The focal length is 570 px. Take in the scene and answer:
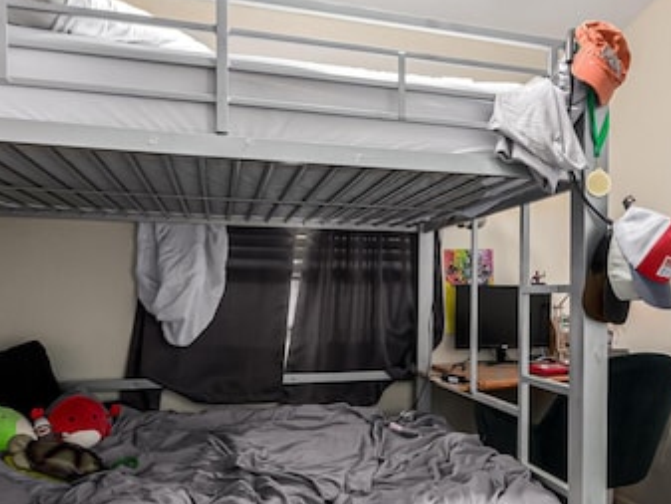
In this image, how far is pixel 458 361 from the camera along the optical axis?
3191 millimetres

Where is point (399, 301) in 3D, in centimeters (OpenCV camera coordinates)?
(36, 28, 311)

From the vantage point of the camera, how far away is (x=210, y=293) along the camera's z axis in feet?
9.66

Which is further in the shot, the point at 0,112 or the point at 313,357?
the point at 313,357

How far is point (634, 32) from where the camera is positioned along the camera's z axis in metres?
3.08

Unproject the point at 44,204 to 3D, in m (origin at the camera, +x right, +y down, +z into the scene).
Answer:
(-1.25, -0.19, 2.70)

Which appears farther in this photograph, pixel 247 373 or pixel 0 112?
pixel 247 373

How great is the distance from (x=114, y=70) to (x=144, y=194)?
0.95m

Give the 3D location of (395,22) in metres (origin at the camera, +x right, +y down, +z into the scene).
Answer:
(0.16, -0.59, 1.55)

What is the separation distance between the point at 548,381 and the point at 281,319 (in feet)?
5.19

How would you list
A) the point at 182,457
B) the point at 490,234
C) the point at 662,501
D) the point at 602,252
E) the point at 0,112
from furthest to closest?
the point at 490,234, the point at 662,501, the point at 182,457, the point at 602,252, the point at 0,112

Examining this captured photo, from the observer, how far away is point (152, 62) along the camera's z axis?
4.63 feet

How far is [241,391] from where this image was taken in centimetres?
294

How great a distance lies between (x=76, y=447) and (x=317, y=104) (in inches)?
57.8

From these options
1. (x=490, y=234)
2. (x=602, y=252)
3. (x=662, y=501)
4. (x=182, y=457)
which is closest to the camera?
(x=602, y=252)

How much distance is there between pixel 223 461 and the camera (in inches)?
81.4

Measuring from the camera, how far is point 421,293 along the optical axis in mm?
3100

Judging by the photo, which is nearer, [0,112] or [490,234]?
[0,112]

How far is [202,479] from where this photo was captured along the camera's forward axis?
6.13 ft

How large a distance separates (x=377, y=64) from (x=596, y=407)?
222 centimetres

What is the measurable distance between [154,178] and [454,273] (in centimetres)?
177

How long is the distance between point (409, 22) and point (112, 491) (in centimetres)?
157

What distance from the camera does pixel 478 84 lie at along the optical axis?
1590 mm
